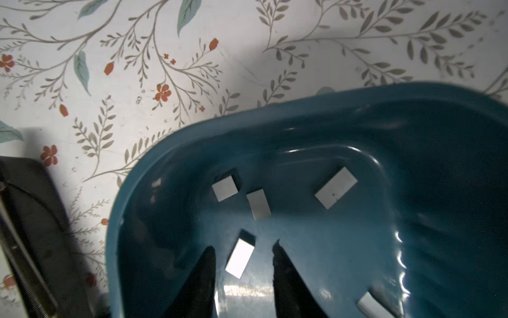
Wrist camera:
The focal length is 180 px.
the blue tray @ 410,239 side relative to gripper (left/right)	right
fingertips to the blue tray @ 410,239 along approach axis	1.4 cm
